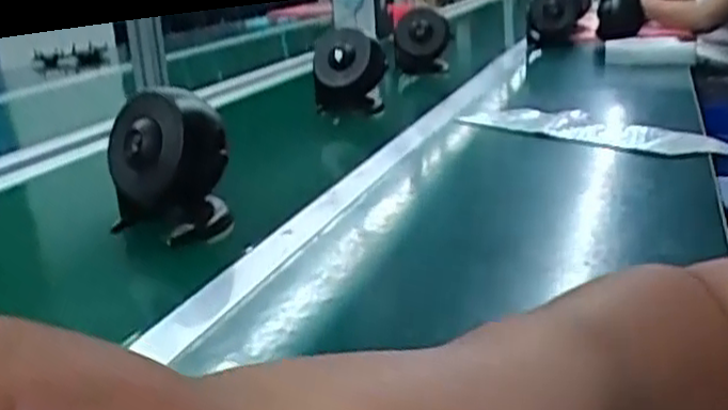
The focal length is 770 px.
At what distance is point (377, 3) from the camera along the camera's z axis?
1.996 meters

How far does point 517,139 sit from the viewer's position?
1.068 m

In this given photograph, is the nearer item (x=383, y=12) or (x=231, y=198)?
(x=231, y=198)

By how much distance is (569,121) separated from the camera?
102.4 cm

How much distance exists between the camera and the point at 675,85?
5.004ft

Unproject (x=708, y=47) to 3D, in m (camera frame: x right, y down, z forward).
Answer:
(0.778, -0.356, 1.751)

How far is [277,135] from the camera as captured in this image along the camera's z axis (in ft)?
4.367

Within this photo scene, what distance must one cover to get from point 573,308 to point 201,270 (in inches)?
20.70

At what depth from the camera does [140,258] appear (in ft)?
2.542

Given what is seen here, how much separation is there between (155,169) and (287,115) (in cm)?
60.5

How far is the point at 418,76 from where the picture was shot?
1610 mm

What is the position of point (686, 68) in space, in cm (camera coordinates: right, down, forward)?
(65.3, -27.5, 156.7)

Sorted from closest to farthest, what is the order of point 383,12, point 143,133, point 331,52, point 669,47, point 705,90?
point 143,133 < point 331,52 < point 669,47 < point 705,90 < point 383,12

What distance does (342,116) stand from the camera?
1247 millimetres

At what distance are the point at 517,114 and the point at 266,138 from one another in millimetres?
464

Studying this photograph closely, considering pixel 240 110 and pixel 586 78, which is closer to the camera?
pixel 240 110

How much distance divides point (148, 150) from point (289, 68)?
2.081 ft

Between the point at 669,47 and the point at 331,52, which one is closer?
the point at 331,52

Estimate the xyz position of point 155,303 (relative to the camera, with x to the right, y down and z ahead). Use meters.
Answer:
(-0.206, 0.097, 0.763)

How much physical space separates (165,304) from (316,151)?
543 millimetres

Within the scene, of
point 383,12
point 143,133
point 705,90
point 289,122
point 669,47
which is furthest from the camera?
point 383,12

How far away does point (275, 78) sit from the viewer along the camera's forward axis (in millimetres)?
1353

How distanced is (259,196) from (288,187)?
6.8 cm
